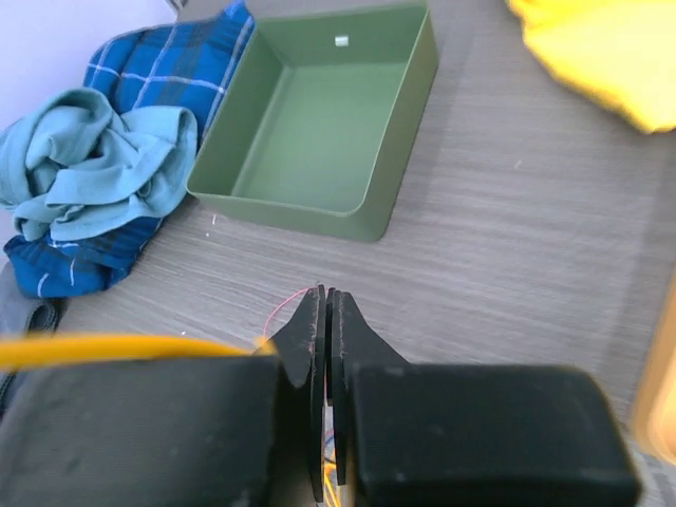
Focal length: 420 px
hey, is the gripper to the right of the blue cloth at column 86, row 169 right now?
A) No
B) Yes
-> B
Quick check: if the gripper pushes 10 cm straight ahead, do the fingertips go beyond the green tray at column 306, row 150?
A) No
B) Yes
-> A
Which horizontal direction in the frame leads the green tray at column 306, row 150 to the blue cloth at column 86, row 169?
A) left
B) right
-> A
